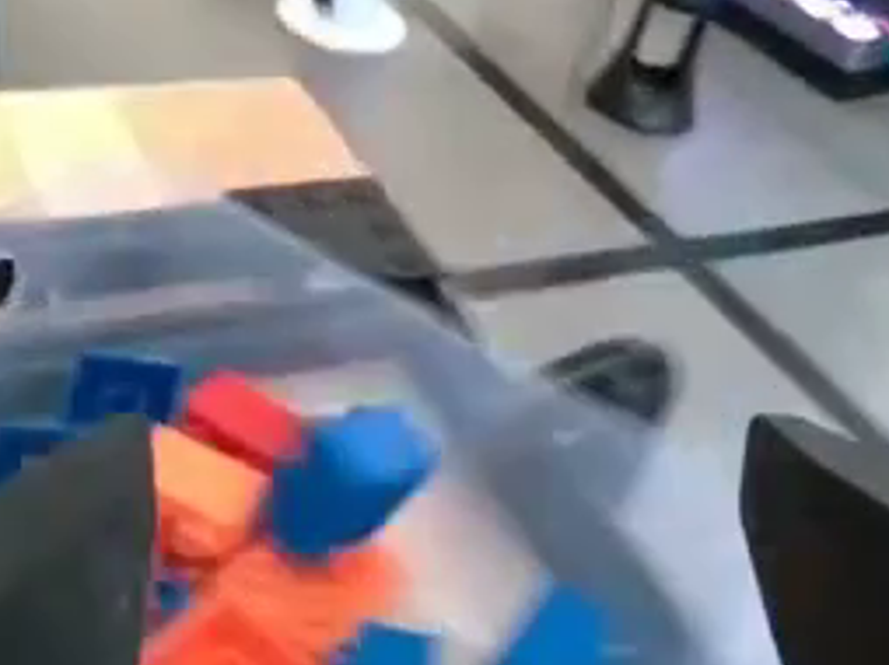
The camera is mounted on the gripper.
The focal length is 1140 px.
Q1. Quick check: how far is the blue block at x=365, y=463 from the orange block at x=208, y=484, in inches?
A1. 1.5

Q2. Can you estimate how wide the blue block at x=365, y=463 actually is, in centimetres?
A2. 2.5

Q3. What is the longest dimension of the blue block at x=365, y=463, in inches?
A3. 1.6

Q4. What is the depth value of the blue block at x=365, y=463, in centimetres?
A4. 25.9

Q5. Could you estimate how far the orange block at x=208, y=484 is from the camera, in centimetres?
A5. 26.7

